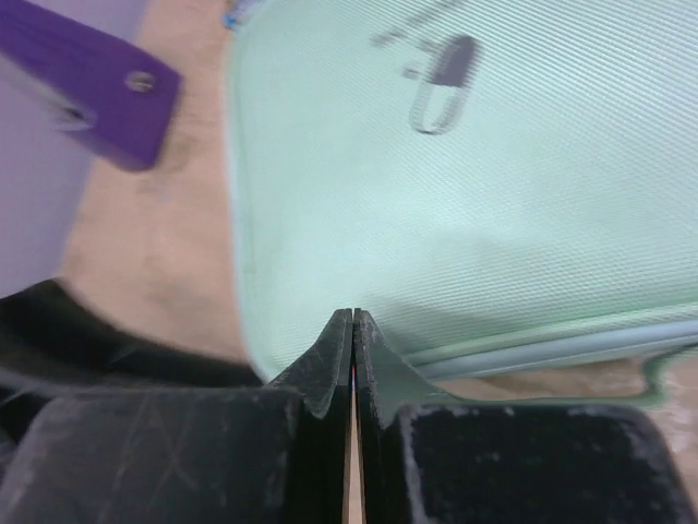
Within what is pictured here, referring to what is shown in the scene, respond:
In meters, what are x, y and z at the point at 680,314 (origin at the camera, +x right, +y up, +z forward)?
(0.089, -0.013, 0.117)

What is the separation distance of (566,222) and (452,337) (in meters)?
0.053

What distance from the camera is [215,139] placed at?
0.392 metres

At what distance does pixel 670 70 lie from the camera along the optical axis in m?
0.127

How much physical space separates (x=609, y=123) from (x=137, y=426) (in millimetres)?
151

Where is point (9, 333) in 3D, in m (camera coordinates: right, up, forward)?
(-0.147, -0.027, 0.178)

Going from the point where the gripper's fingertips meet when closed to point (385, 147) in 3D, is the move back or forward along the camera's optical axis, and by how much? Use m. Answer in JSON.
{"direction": "forward", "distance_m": 0.027}

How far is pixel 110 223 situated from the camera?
1.497 ft

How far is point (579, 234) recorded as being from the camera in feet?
0.436

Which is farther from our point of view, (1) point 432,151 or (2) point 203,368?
(2) point 203,368

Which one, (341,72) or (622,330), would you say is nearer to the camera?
(622,330)

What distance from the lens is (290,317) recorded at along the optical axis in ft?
0.636

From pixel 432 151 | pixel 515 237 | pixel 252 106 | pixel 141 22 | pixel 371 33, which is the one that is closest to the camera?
pixel 515 237

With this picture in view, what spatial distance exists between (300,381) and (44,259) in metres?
0.598

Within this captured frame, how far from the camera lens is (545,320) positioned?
13.5cm

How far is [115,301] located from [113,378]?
0.281 m

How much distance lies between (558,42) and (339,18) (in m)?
0.106

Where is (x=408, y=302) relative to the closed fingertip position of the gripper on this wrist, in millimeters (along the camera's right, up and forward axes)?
(20, 5, 11)

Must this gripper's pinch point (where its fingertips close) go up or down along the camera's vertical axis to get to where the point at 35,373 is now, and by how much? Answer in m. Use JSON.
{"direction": "down", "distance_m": 0.022}

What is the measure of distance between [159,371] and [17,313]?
66 mm

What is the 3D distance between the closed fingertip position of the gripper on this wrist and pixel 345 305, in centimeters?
2.8

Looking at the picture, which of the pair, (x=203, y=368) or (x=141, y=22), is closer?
(x=203, y=368)

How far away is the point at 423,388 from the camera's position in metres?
0.082

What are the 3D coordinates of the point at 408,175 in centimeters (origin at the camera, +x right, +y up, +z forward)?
(2.0, 3.7, 16.9)

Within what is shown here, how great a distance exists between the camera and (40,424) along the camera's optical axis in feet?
0.107

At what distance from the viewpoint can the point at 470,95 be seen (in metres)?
0.160

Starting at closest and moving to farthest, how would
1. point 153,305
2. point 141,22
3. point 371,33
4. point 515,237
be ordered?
1. point 515,237
2. point 371,33
3. point 153,305
4. point 141,22
